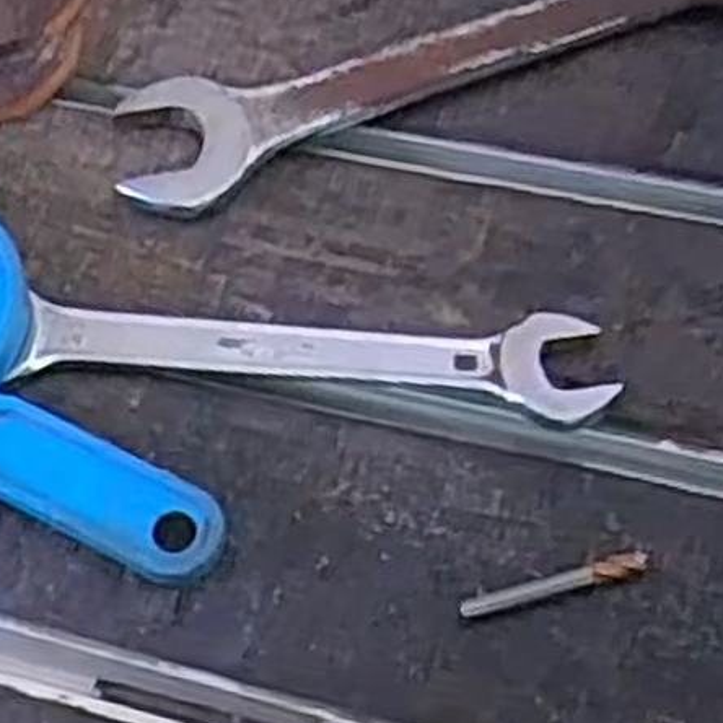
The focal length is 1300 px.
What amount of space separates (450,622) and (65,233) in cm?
17.4

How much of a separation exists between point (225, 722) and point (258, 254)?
145 mm

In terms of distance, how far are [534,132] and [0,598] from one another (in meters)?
0.229

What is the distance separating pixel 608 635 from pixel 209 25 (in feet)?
0.849

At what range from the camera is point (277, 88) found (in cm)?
43.3

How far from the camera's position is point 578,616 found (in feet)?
1.092

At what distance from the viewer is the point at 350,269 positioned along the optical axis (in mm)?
398

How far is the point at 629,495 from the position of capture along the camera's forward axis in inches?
13.98

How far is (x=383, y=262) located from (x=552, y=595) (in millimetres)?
120

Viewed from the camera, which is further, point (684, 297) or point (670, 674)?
point (684, 297)

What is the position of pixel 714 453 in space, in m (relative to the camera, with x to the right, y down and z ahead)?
(0.096, 0.025, 0.369)

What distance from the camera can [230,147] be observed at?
0.417 meters

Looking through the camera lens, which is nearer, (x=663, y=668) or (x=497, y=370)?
(x=663, y=668)

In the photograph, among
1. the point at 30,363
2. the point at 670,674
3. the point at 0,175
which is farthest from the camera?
the point at 0,175

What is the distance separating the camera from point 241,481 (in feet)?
1.160

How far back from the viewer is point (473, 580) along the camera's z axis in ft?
1.110

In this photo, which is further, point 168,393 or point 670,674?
point 168,393

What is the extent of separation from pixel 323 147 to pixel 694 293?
0.413 feet

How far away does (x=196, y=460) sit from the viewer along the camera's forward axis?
14.06 inches

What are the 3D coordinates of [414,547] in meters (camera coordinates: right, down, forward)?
(0.014, 0.049, 0.344)

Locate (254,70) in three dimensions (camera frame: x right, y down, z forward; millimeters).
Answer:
(-37, -101, 453)

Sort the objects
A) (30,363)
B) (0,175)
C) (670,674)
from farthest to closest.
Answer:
1. (0,175)
2. (30,363)
3. (670,674)

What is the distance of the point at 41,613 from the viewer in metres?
0.332
